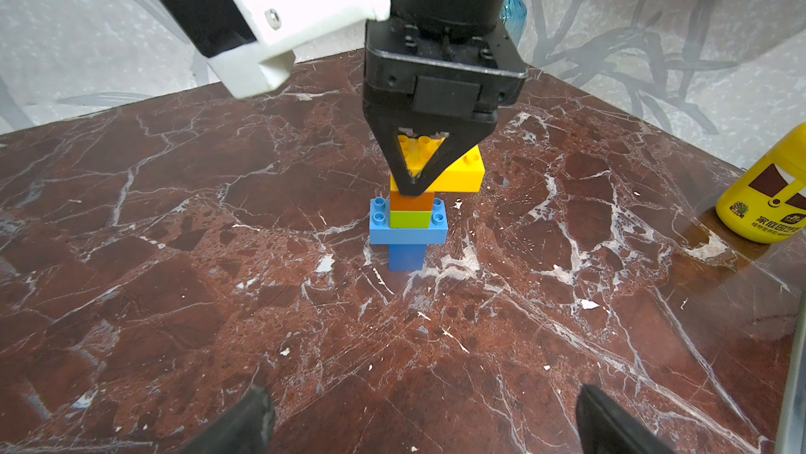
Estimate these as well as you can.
- My fingers vs the small blue brick at 405,254: how far apart, left to right?
- Approximately 0.6 inches left.
- My fingers vs the yellow bottle at 760,200: how far apart, left to right?
- Approximately 14.6 inches right.
- how far forward along the gripper's axis is the yellow bottle at 760,200 relative to the finger tips
- That'd be 9.8 inches.
